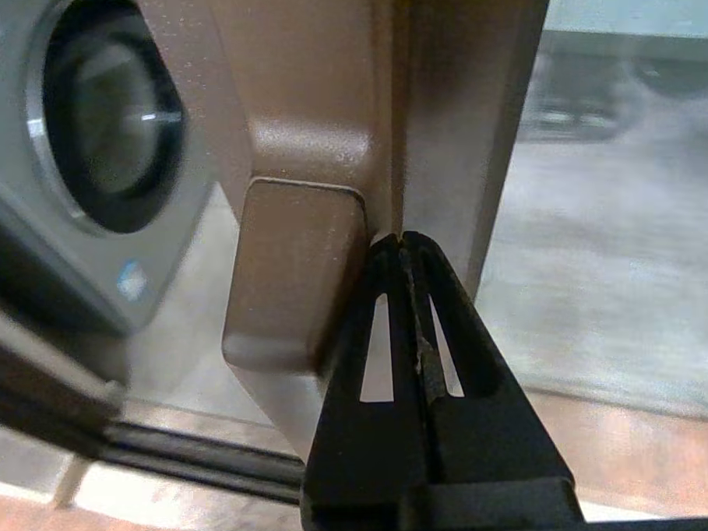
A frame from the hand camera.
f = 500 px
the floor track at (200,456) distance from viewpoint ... 1106 millimeters
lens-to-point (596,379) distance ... 1142 millimeters
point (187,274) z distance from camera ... 1363 millimeters
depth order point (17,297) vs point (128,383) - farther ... point (128,383)
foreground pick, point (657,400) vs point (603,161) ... point (657,400)
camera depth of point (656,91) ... 1567 millimeters
